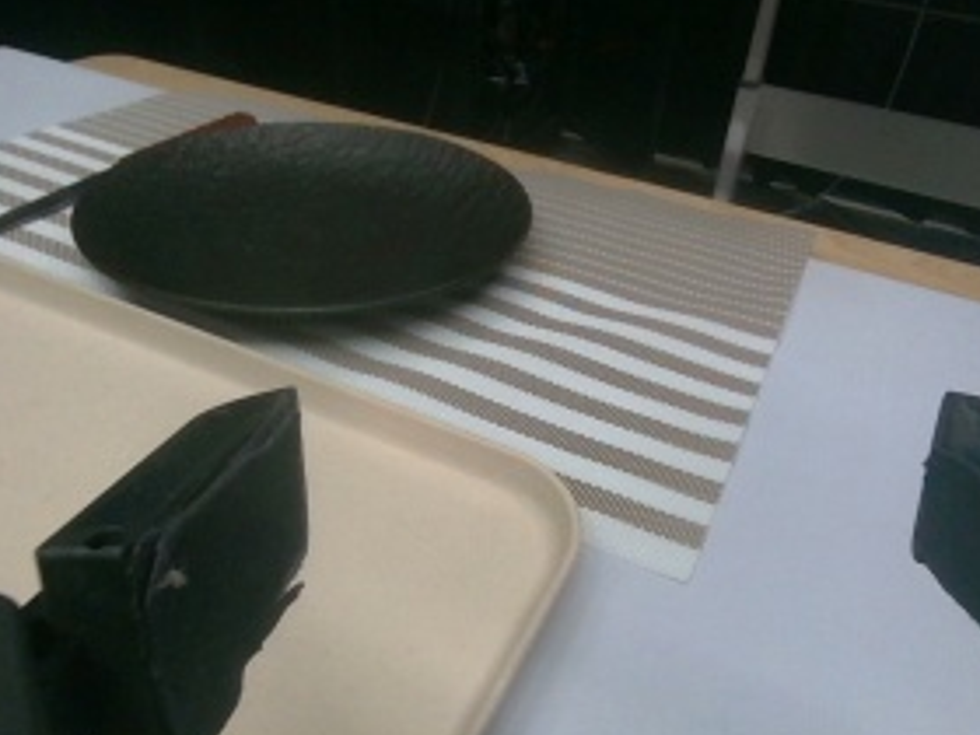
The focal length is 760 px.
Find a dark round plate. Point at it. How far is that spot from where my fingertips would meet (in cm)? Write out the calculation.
Where the fingertips would meet: pixel (594, 435), depth: about 11.2 cm
Dark round plate: pixel (274, 218), depth: about 37.3 cm
Forward = object depth - fingertip depth = 37.3 - 11.2 = 26.1 cm
Right of the fingertips: about -13.6 cm
Down from the fingertips: about -9.1 cm
Straight-line distance = sqrt(forward^2 + right^2 + down^2) = sqrt(26.1^2 + (-13.6)^2 + (-9.1)^2) = 30.8 cm
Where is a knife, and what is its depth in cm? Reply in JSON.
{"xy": [43, 208], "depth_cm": 37.8}
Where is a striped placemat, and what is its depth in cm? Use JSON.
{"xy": [593, 365], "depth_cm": 31.2}
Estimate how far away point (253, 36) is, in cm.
155.1
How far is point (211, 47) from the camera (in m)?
1.573
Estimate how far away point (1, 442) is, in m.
0.245
